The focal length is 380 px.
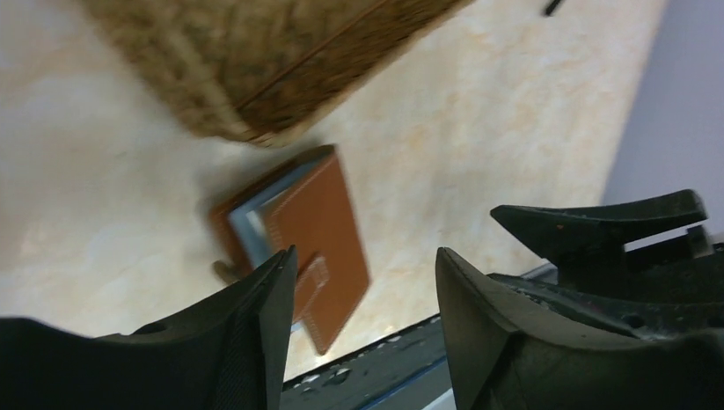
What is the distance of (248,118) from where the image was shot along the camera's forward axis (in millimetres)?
177

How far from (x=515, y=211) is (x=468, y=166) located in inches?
3.57

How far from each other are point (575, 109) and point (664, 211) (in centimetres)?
28.0

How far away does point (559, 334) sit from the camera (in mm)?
67

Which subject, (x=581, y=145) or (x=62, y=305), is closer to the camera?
(x=62, y=305)

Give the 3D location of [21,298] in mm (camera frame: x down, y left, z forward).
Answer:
(37, 136, 152)

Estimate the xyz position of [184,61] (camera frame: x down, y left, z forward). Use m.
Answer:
(-0.042, 0.051, 0.110)

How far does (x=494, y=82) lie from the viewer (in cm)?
33.2

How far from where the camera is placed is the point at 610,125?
58.7cm

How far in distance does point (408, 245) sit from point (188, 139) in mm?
196

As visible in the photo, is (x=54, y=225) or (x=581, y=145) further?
(x=581, y=145)

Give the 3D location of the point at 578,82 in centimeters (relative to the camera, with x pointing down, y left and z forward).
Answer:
(-14.8, -26.2, 45.4)

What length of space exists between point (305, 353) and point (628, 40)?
0.59 metres

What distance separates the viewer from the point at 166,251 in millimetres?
185

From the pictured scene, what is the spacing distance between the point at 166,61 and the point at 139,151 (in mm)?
60

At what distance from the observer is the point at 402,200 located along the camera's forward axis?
0.29 m

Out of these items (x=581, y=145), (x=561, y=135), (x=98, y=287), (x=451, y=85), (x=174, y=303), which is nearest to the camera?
(x=98, y=287)

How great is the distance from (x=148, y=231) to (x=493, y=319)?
0.16 m

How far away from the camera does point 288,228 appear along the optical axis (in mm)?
185

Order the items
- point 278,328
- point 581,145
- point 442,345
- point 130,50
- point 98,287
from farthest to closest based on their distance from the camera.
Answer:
point 581,145, point 442,345, point 98,287, point 130,50, point 278,328

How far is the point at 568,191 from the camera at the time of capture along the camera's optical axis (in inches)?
21.42

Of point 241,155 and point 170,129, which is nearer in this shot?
point 170,129

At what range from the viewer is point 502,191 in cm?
40.4
